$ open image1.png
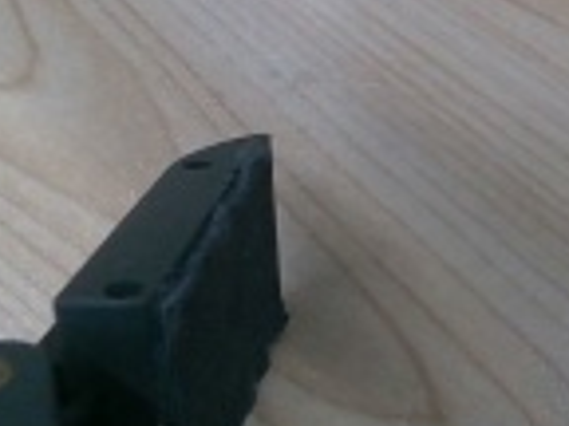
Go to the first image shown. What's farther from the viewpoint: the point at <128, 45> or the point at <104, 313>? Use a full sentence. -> Of the point at <128, 45> and the point at <104, 313>, the more distant from the viewpoint is the point at <128, 45>.
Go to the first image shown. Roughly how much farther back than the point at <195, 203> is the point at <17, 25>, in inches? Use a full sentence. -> How much farther the point at <17, 25> is than the point at <195, 203> from the camera: 2.3 inches.
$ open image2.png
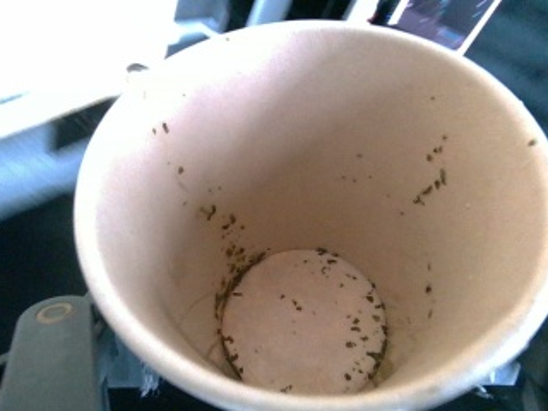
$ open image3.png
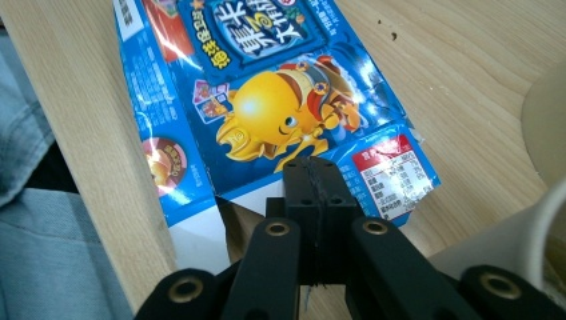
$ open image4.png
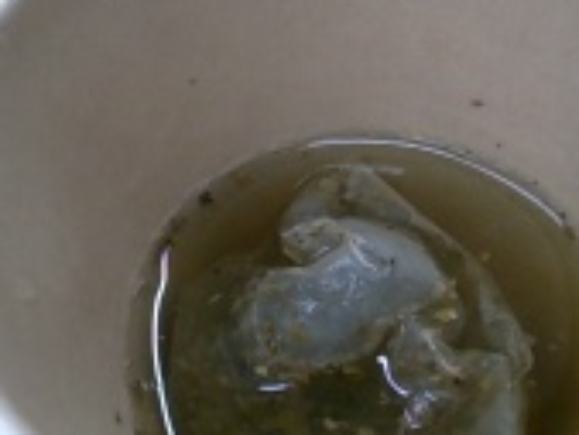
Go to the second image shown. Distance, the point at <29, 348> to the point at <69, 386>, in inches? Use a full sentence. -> The straight-line distance between the point at <29, 348> and the point at <69, 386> is 0.5 inches.
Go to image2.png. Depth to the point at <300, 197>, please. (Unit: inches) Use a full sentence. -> In camera coordinates, the point at <300, 197> has a depth of 6.2 inches.
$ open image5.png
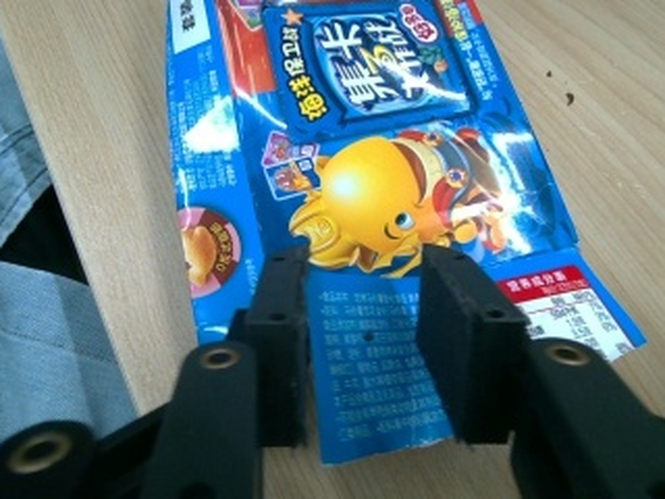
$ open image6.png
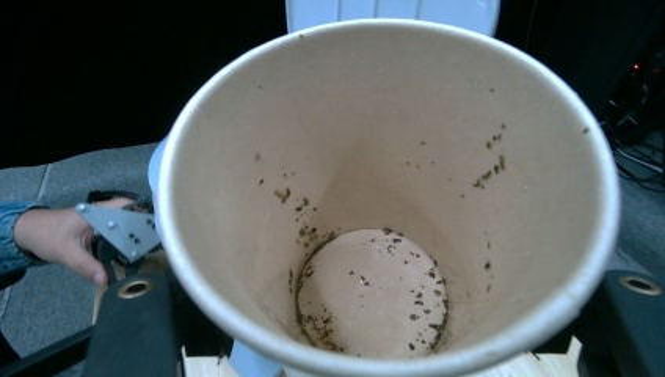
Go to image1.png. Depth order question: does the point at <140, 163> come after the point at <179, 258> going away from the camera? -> Yes
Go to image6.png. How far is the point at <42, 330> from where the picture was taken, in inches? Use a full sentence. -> The distance between the lens and the point at <42, 330> is 47.3 inches.
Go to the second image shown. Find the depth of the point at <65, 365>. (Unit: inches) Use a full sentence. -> Measured from the camera, the point at <65, 365> is 2.2 inches away.
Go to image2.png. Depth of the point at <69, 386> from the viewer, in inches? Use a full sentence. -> As far as I can tell, the point at <69, 386> is 2.1 inches from the camera.
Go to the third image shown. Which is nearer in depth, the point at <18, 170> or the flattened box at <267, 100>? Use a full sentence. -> Depth-wise, of the point at <18, 170> and the flattened box at <267, 100>, the nearer is the flattened box at <267, 100>.
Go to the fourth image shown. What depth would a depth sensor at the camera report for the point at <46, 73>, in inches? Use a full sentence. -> The camera sees the point at <46, 73> at a depth of 3.5 inches.
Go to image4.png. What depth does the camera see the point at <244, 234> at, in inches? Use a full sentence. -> The z-distance from the camera to the point at <244, 234> is 6.0 inches.
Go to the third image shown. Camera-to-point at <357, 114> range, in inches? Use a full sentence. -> Looking through the camera, the point at <357, 114> is about 4.9 inches away.
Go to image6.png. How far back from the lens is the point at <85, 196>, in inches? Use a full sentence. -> The point at <85, 196> has a depth from the camera of 57.7 inches.
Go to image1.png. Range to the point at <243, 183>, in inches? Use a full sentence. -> The range from the camera to the point at <243, 183> is 3.2 inches.
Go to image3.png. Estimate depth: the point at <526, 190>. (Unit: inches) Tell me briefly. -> The depth of the point at <526, 190> is 5.8 inches.
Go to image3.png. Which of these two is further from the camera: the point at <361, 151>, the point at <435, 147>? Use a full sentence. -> Between the point at <361, 151> and the point at <435, 147>, the greater distance from the camera belongs to the point at <435, 147>.
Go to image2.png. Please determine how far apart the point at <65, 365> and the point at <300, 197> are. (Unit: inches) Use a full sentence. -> The 3D distance between the point at <65, 365> and the point at <300, 197> comes to 4.5 inches.
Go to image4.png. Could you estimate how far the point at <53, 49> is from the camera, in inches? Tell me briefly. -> The scene depth at the point at <53, 49> is 3.5 inches.
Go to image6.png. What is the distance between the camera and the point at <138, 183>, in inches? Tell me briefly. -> The point at <138, 183> is at a depth of 60.1 inches.
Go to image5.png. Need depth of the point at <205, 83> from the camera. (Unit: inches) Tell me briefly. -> The scene depth at the point at <205, 83> is 5.5 inches.
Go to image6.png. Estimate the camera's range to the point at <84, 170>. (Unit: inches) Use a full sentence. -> The estimated depth of the point at <84, 170> from the camera is 62.5 inches.
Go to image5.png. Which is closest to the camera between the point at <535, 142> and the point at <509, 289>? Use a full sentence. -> Between the point at <535, 142> and the point at <509, 289>, the one that comes first in depth is the point at <509, 289>.
